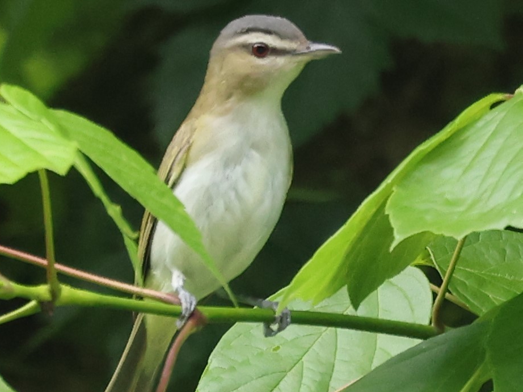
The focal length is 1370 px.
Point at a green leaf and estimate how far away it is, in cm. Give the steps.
Pixel: (373, 233)
Opposite edges: (282, 307), (492, 95)
Apparent size = sqrt((492 - 282)^2 + (307 - 95)^2) = 298 px
Physical size ≈ 8.3 cm
Depth = focal length * physical size / apparent size = 1370 * 8.3 / 298 = 38.2 cm
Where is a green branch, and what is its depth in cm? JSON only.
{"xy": [208, 312], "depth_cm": 38.5}
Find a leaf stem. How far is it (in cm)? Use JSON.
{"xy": [79, 273], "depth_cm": 38.1}
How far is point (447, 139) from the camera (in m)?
0.36
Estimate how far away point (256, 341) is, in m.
0.44
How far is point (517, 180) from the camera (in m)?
0.34
